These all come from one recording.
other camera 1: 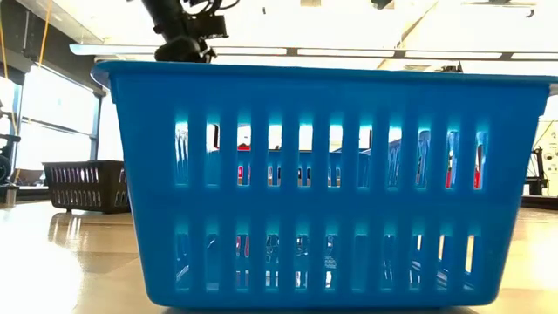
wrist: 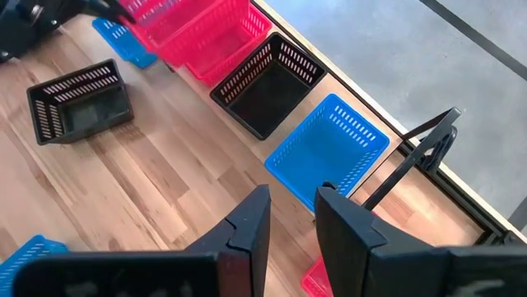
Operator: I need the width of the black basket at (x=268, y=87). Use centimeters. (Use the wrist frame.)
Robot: 15.5 centimeters
